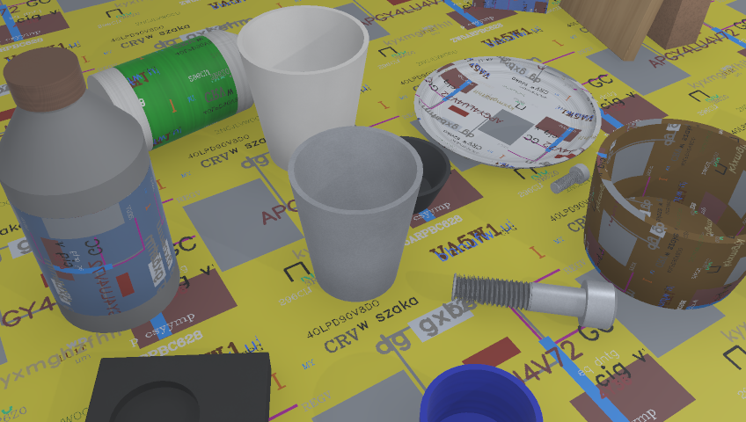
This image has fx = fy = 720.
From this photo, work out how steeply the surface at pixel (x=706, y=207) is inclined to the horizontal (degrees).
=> 83 deg
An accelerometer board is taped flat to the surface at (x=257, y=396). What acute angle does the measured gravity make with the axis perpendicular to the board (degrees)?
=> 0 deg
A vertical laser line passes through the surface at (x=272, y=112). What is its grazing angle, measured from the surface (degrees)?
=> 8 deg
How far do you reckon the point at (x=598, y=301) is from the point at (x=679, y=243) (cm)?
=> 5 centimeters
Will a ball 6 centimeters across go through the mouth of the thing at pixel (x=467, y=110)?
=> yes
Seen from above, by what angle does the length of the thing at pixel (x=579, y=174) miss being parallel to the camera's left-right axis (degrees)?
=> 38 deg
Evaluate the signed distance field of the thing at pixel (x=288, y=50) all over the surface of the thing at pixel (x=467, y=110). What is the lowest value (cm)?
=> 5 centimeters
